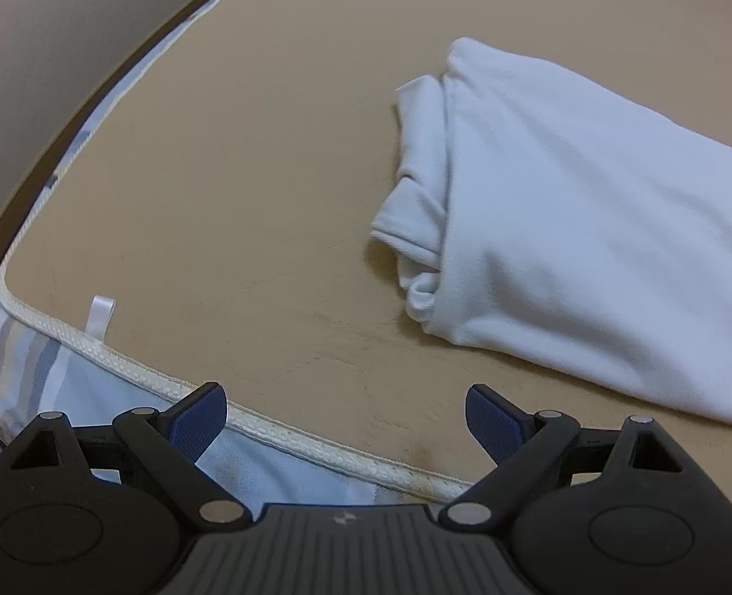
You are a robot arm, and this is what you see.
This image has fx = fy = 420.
the point at <274, 229> depth from viewpoint	273 millimetres
nearest pick (the point at <58, 64>, the point at <612, 288>)	the point at <612, 288>
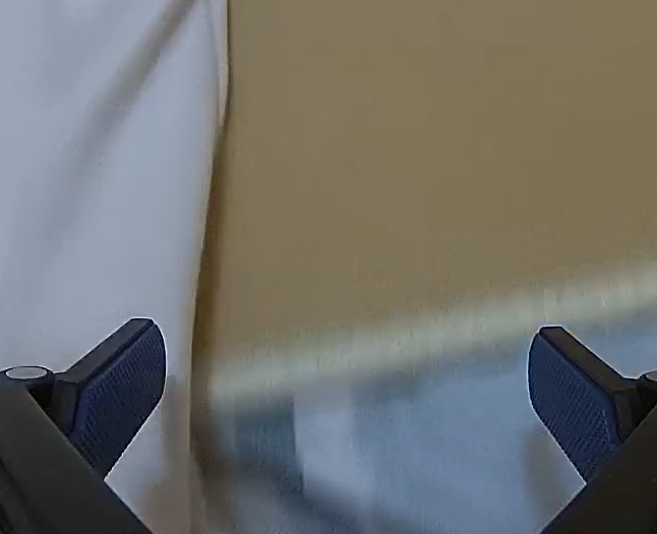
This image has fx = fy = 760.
the point at <44, 420> depth from viewpoint	84 millimetres
nearest pick (the point at <99, 269>, the point at <397, 93>)	the point at <99, 269>
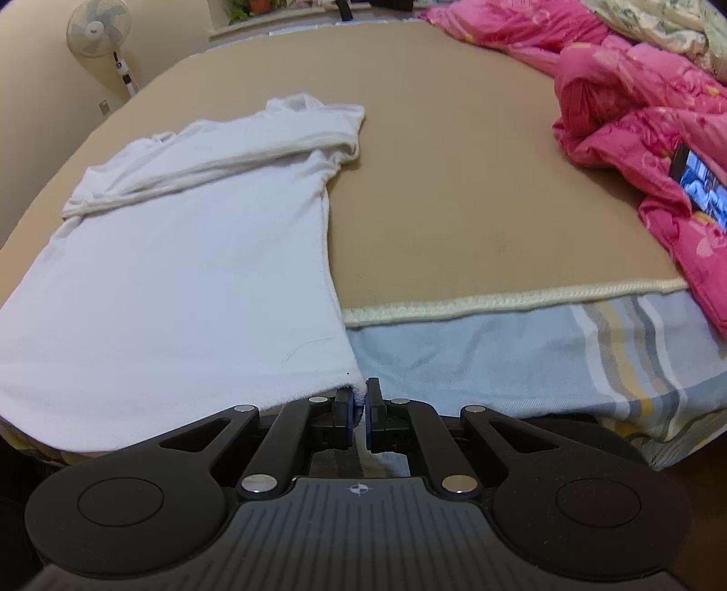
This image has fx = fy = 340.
the point at <580, 228> depth from viewpoint	312 millimetres
nearest pick (the point at <569, 116>, the point at <408, 336>)	the point at <408, 336>
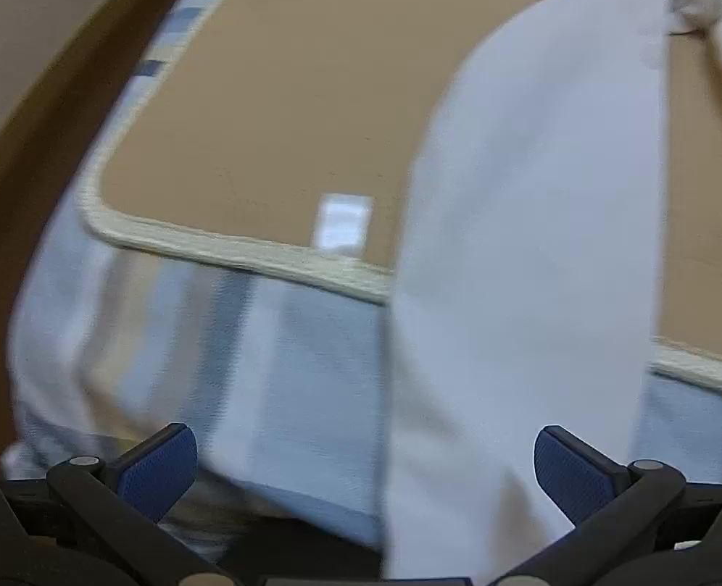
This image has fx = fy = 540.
the point at <239, 459> depth from viewpoint	205 millimetres
nearest pick (the point at <175, 559>, the point at <45, 450>)	the point at <175, 559>
